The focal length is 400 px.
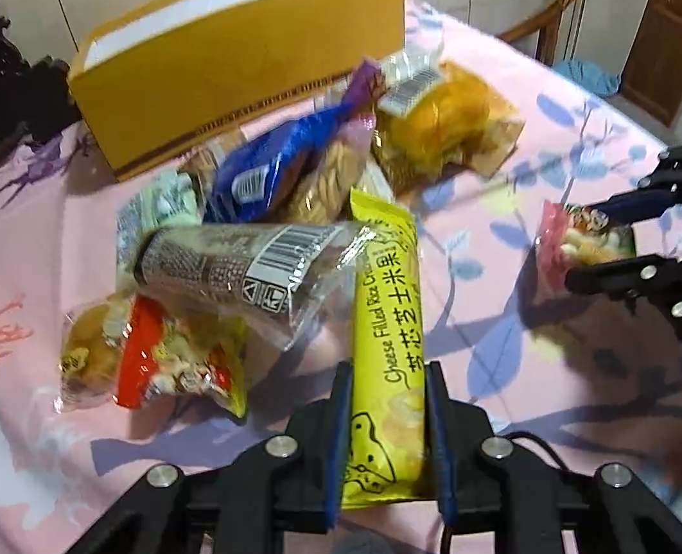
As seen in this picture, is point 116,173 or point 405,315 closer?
point 405,315

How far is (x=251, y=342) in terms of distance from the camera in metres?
0.225

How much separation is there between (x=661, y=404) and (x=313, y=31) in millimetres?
397

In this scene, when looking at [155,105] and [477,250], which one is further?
[155,105]

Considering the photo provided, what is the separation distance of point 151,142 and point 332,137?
0.195 meters

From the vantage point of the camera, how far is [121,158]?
1.030 ft

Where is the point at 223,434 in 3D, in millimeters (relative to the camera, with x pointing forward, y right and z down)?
(194, -65, 84)

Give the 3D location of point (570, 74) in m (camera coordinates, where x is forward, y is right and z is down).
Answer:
(0.794, 0.578, -0.530)

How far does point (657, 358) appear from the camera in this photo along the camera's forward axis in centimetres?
17.9

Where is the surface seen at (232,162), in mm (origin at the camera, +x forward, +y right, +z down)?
(244, -72, -74)

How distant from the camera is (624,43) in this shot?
2.429 feet

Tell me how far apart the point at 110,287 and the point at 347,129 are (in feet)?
0.677

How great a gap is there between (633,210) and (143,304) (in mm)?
282

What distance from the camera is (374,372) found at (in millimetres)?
112

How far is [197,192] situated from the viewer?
288mm

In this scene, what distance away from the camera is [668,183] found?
15.4 cm

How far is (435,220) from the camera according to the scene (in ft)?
0.852

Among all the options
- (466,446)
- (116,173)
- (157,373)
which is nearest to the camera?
(466,446)

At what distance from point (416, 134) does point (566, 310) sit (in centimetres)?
14.5

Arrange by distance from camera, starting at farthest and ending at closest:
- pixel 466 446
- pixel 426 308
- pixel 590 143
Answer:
pixel 590 143 > pixel 426 308 > pixel 466 446

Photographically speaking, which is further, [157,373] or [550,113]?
[550,113]

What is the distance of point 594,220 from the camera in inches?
7.16

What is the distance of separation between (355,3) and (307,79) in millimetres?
90
